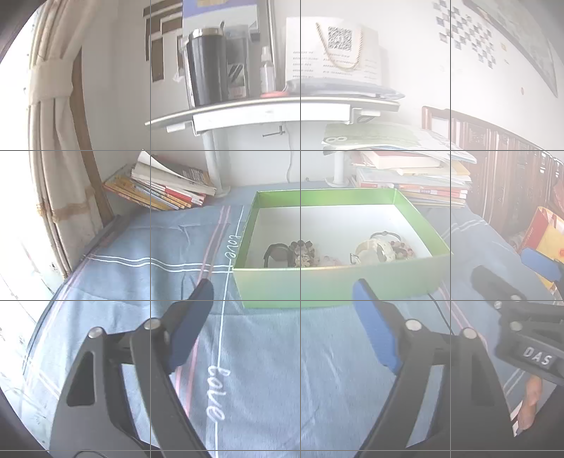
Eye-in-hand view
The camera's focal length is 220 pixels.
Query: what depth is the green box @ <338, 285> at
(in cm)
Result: approximately 23.7 cm
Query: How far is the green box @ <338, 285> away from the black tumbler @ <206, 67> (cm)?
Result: approximately 40.5 cm
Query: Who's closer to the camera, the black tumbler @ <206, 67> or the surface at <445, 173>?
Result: the black tumbler @ <206, 67>
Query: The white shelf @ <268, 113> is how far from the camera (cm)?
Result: approximately 29.8 cm
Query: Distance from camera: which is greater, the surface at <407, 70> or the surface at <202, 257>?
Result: the surface at <407, 70>
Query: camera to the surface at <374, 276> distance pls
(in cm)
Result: approximately 22.8 cm
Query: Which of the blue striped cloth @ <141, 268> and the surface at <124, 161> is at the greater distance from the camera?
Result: the surface at <124, 161>
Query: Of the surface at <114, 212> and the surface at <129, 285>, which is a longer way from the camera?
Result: the surface at <114, 212>
